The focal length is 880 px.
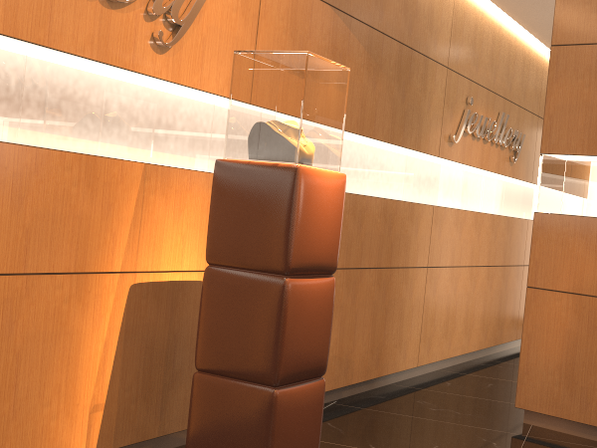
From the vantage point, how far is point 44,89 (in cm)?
364

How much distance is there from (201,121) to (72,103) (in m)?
0.88

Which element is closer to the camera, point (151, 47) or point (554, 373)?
point (151, 47)

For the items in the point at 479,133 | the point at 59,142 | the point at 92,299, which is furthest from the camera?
the point at 479,133

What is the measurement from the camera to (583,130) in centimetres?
576

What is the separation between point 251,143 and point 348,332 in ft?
8.17

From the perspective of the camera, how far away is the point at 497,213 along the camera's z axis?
8.71 meters

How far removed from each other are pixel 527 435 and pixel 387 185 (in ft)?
6.65

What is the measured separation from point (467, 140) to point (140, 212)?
4291 mm

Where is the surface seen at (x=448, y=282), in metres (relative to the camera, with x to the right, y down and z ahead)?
(1.32, 0.51, 7.71)

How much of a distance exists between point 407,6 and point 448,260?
2323 millimetres

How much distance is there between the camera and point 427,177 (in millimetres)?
7105

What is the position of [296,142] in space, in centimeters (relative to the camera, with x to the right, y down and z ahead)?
(-1, -36, 388)

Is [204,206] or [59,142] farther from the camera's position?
[204,206]

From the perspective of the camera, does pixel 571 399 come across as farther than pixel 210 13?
Yes

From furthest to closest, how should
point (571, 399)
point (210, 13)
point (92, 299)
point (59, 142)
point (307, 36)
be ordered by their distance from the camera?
1. point (571, 399)
2. point (307, 36)
3. point (210, 13)
4. point (92, 299)
5. point (59, 142)

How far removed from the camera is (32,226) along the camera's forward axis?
3.65 meters

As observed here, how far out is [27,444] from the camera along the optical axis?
3.74m

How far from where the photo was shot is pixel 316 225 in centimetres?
397

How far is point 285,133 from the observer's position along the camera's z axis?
3907mm

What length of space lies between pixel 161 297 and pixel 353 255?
202 cm

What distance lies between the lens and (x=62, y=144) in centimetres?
375

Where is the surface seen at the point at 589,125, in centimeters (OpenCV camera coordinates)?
(193, -65, 573)
